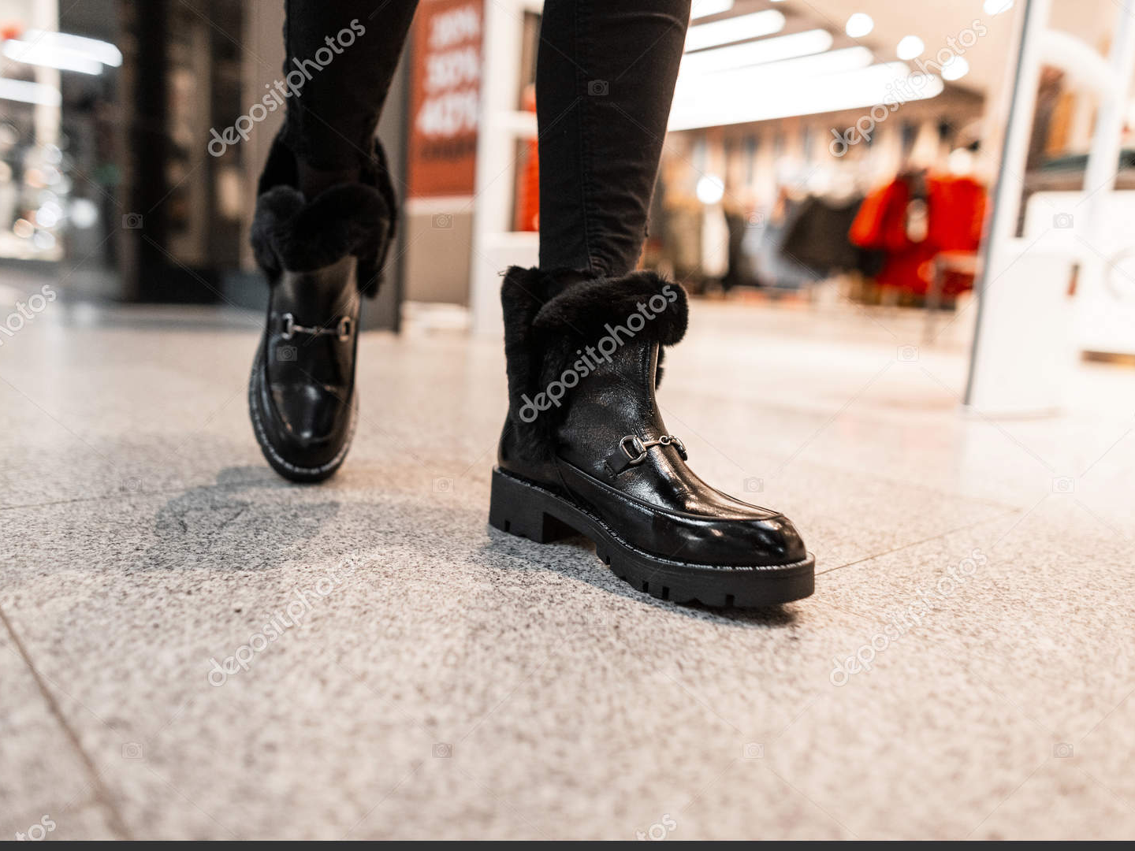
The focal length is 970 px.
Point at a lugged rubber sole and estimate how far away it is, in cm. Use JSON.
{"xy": [640, 564], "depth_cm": 66.0}
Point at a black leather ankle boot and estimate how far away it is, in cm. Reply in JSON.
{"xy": [314, 313], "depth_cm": 87.6}
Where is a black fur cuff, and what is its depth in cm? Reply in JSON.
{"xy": [574, 327], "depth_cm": 71.5}
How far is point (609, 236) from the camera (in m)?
0.72
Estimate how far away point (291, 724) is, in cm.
48.4
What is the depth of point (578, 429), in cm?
72.0
